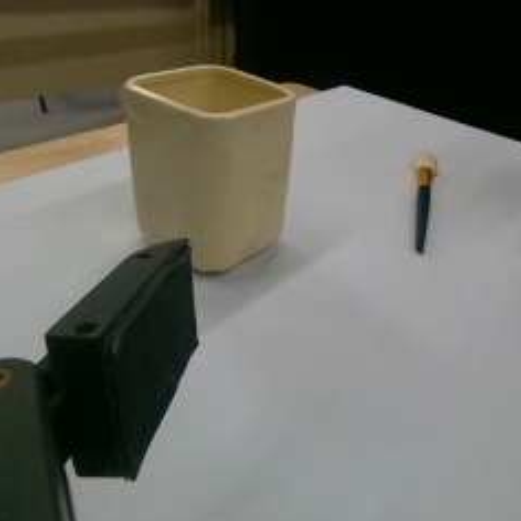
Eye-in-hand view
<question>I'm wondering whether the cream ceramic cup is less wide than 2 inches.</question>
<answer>no</answer>
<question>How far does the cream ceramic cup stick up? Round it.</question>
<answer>approximately 4 inches</answer>
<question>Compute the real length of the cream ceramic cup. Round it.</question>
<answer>approximately 6 inches</answer>
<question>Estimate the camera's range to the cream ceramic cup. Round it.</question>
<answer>approximately 10 inches</answer>
